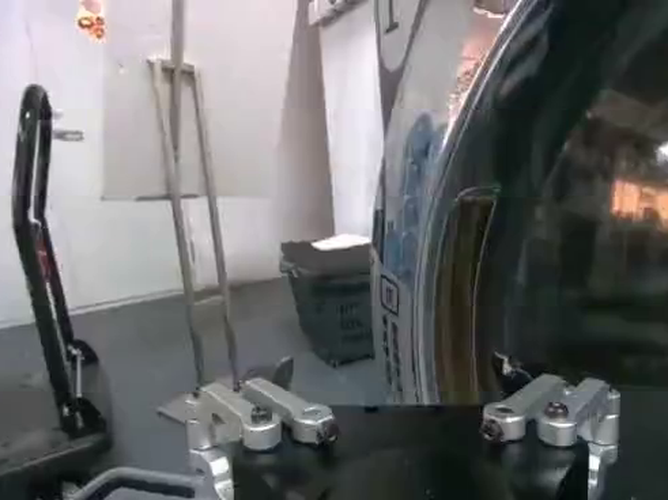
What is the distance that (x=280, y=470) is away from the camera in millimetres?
120

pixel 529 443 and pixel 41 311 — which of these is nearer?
pixel 529 443

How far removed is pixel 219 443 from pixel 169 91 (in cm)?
131.9

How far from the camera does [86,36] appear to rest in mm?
2779

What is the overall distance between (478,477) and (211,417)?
88 millimetres

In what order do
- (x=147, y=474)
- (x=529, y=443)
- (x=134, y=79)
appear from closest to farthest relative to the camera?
(x=529, y=443), (x=147, y=474), (x=134, y=79)

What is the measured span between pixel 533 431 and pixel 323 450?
62 mm

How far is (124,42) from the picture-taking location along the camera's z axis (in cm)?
118.6

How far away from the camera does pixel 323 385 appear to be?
64.10 inches

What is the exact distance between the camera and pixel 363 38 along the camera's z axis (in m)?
1.73

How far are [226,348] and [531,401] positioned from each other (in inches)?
82.45

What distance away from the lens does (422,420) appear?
0.14 metres

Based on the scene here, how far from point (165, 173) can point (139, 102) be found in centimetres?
19.9

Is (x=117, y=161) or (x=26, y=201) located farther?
(x=117, y=161)

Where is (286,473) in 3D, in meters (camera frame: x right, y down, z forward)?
(-0.012, 0.059, 0.119)

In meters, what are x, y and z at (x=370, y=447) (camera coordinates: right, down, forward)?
(0.011, 0.057, 0.128)

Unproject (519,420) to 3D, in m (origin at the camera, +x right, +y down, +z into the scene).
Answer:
(0.053, 0.049, 0.123)

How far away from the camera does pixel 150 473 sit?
714 mm

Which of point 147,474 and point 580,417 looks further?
point 147,474

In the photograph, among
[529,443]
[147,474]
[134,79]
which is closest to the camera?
[529,443]

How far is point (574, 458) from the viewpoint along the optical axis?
11.3 cm

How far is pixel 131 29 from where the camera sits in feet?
3.89

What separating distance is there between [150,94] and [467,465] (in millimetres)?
1345
